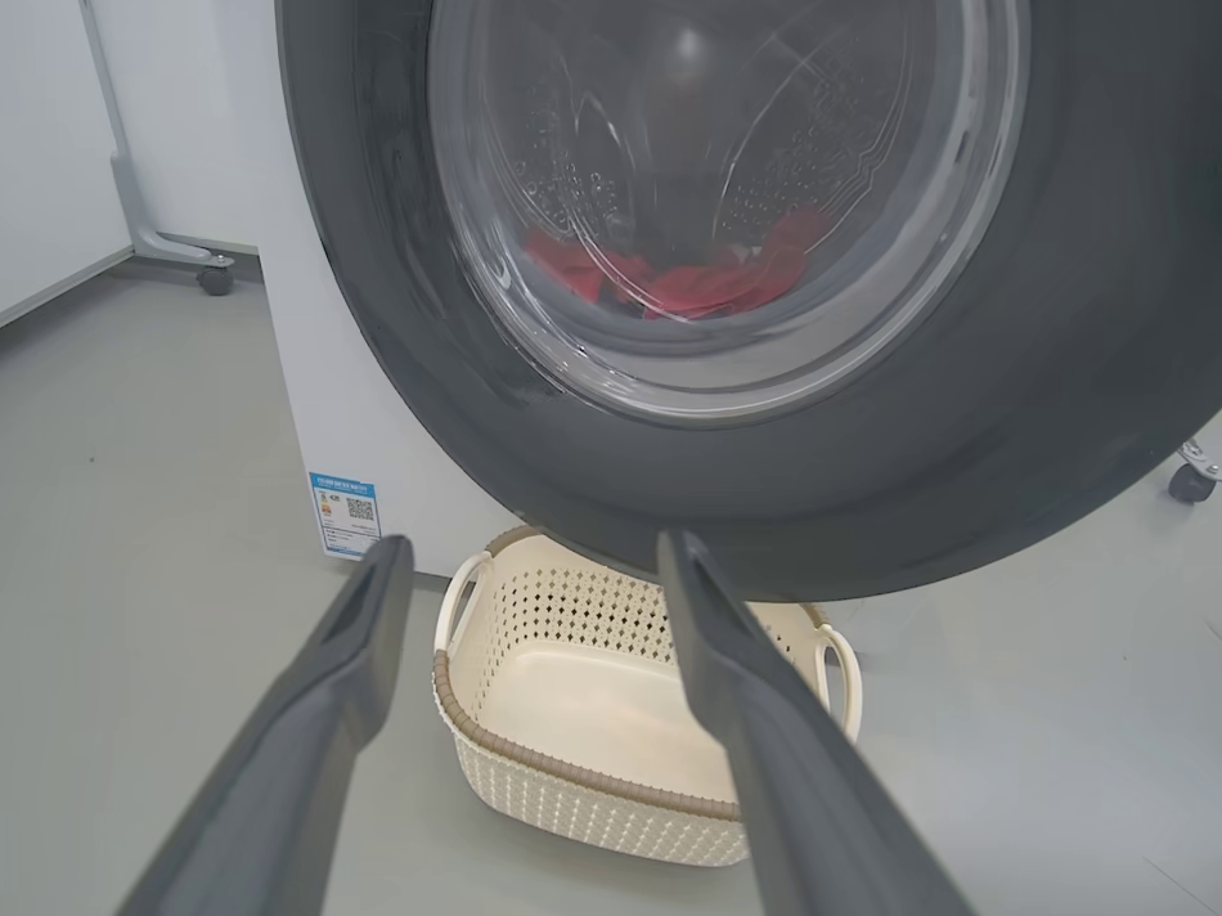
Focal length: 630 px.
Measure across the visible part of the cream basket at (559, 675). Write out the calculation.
Actual span: about 25.8 cm
Edges: (504, 534), (629, 853)
Span in the image = sqrt((629 - 504)^2 + (853 - 534)^2) = 343 px
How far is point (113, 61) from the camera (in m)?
0.911
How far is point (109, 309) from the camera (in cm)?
104.5
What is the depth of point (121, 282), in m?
1.122
